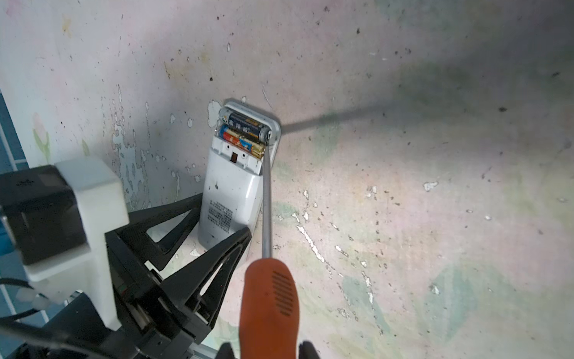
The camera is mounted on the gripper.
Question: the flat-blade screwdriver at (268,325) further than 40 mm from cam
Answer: yes

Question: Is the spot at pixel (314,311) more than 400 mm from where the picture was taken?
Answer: no

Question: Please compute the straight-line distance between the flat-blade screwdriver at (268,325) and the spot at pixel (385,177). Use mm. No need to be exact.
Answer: roughly 120 mm

